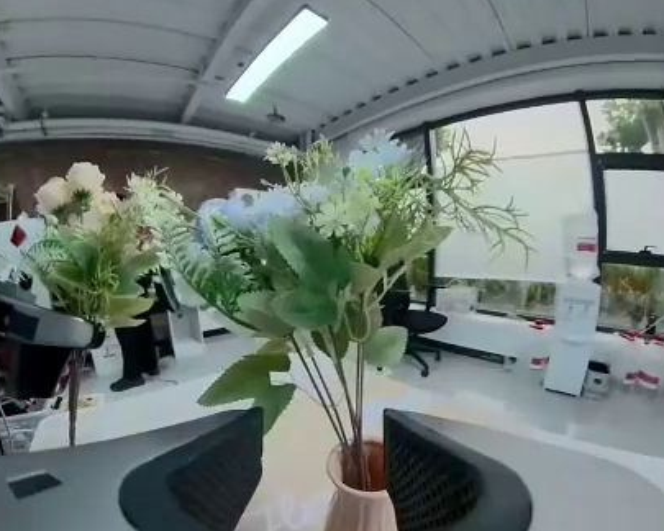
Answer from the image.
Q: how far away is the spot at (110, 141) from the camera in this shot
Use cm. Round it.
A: The spot at (110, 141) sits about 220cm away.
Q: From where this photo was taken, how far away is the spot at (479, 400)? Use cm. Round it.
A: I'd estimate 150cm.
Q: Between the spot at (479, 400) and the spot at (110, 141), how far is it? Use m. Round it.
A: 4.51m
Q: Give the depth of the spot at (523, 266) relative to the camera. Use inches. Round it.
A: Approximately 84in.
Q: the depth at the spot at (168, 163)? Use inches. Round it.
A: Approximately 105in.
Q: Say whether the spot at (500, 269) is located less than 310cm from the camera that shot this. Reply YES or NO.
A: YES.
